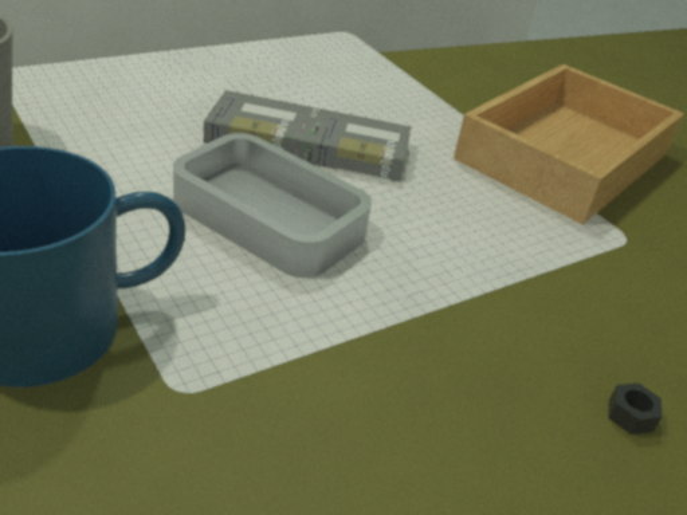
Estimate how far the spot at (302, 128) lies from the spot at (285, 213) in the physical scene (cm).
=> 10.6
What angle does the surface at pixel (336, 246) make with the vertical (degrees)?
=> 0
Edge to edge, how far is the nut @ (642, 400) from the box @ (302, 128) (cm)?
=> 24.3
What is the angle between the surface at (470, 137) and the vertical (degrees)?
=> 0
